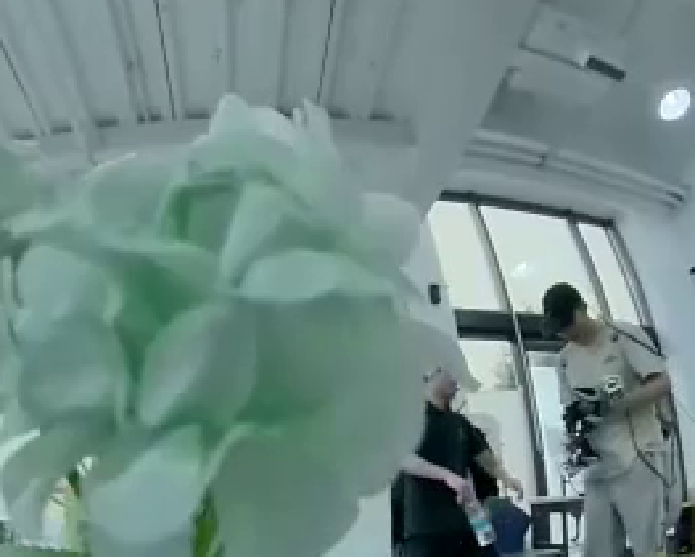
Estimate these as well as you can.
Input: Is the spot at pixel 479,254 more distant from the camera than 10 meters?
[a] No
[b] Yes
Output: a
